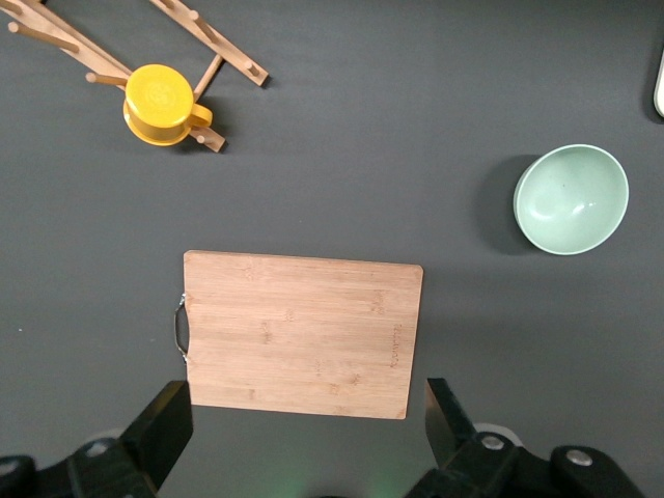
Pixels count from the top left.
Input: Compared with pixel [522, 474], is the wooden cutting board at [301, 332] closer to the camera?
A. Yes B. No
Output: B. No
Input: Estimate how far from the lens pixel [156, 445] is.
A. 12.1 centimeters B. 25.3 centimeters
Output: A. 12.1 centimeters
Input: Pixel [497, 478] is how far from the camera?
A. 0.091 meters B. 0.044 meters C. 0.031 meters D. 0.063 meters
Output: A. 0.091 meters
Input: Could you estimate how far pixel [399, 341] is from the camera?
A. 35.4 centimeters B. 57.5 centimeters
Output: B. 57.5 centimeters
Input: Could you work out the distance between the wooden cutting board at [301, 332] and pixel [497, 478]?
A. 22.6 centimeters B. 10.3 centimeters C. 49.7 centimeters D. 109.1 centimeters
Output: C. 49.7 centimeters
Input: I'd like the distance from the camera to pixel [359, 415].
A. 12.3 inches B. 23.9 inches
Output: B. 23.9 inches
